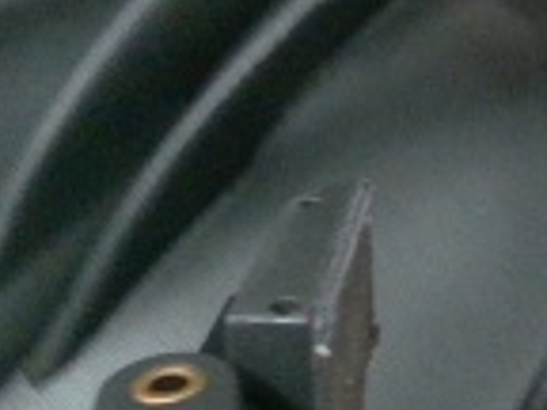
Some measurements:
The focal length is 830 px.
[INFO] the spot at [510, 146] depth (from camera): 189 millimeters
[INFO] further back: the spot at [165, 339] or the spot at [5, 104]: the spot at [5, 104]
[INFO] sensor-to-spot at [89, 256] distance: 195 millimeters
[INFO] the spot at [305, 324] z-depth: 73 millimeters
